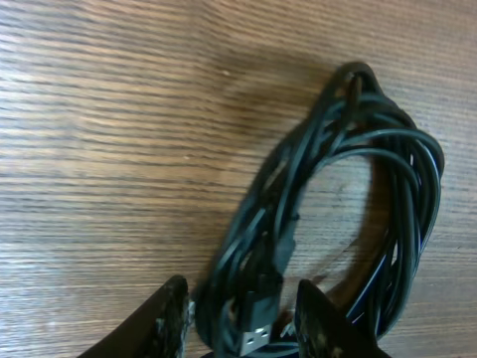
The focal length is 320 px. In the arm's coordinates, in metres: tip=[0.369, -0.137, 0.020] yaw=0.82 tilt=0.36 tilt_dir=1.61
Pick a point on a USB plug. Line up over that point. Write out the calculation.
USB plug: pixel (255, 336)
Going straight down, the gripper lands at: (228, 263)
Offset right in the picture ≈ 0.008 m
Offset up in the picture ≈ -0.023 m
Picture right, in the arm's axes = (cos(yaw), sin(yaw)) = (cos(0.82), sin(0.82)) = (0.682, 0.731)
Picture up, in the arm's axes = (-sin(yaw), cos(yaw)) = (-0.731, 0.682)
Move = offset right × picture right + offset up × picture up = 0.008 × (0.682, 0.731) + (-0.023) × (-0.731, 0.682) = (0.022, -0.010) m
New position = tip + move = (0.369, -0.137) + (0.022, -0.010) = (0.391, -0.147) m
Length of the move = √(0.022² + (-0.010)²) = 0.024 m
Already lined up (within 0.02 m)? 0.024 ≥ 0.02, so no
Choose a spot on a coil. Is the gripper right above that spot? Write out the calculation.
Coil: pixel (395, 189)
Going straight down, the gripper lands at: (228, 263)
Offset right in the picture ≈ 0.074 m
Offset up in the picture ≈ 0.022 m
Picture right, in the arm's axes = (cos(yaw), sin(yaw)) = (cos(0.82), sin(0.82)) = (0.682, 0.731)
Picture up, in the arm's axes = (-sin(yaw), cos(yaw)) = (-0.731, 0.682)
Move = offset right × picture right + offset up × picture up = 0.074 × (0.682, 0.731) + 0.022 × (-0.731, 0.682) = (0.034, 0.069) m
New position = tip + move = (0.369, -0.137) + (0.034, 0.069) = (0.403, -0.068) m
Length of the move = √(0.034² + 0.069²) = 0.077 m
Lined up (within 0.02 m)? 0.077 ≥ 0.02, so no
